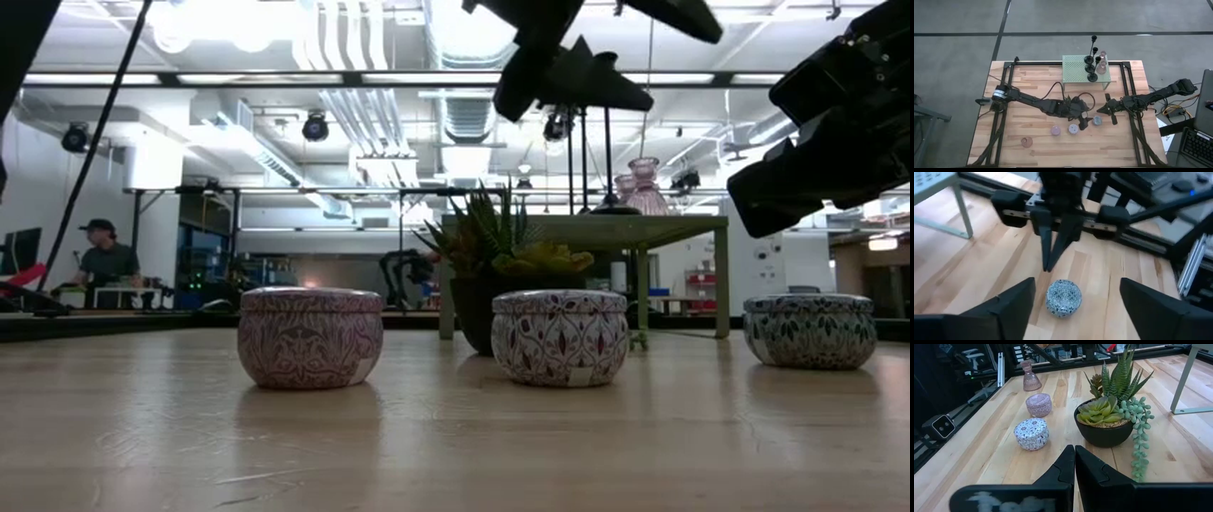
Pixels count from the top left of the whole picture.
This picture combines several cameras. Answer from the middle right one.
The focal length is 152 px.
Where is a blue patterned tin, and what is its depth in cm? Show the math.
Location: (1063, 297)
Opposite edges: (1063, 279), (1063, 316)
Apparent size = 316 - 279 = 37 px
Actual size ≈ 6.5 cm
Depth = focal length · actual size / apparent size = 152 · 6.5 / 37 = 26.7 cm
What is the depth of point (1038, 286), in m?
0.31
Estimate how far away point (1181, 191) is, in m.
0.59
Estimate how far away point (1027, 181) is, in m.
0.55
